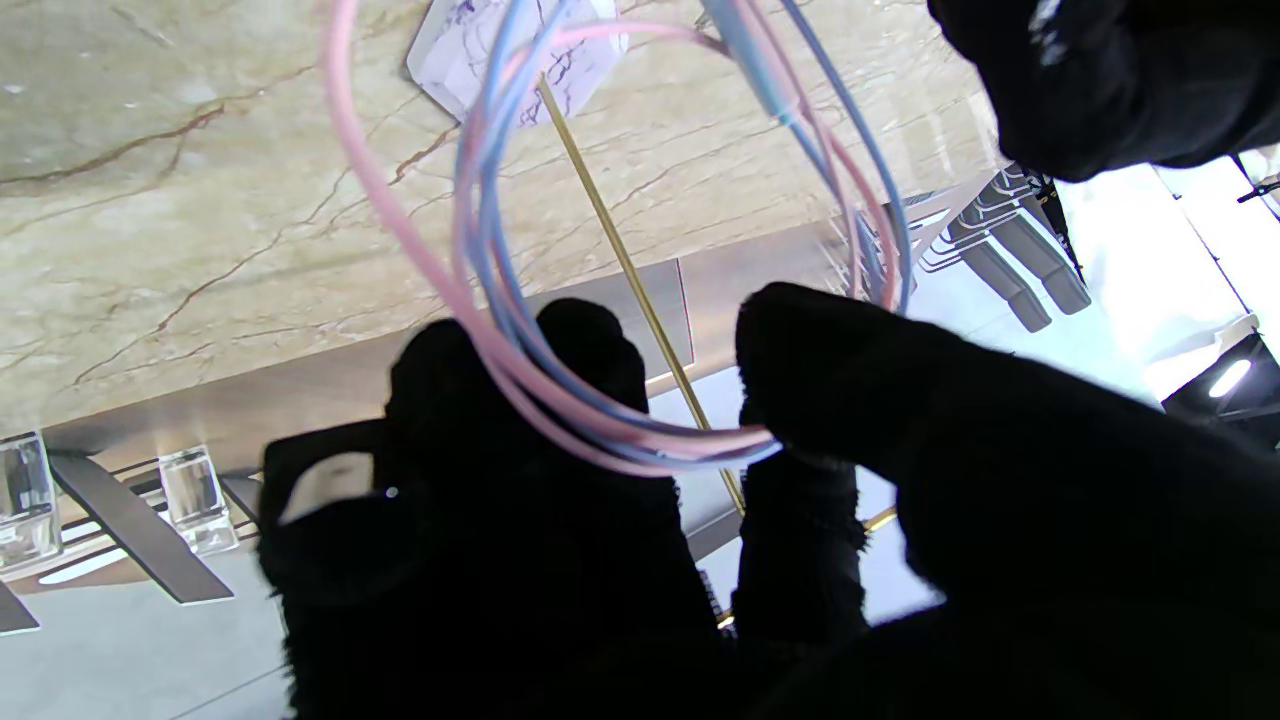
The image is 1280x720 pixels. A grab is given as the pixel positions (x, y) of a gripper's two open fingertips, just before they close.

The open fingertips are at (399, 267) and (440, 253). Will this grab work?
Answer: No

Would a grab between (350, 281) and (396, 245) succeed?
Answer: No

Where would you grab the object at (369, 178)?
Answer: [[358, 211], [409, 195]]

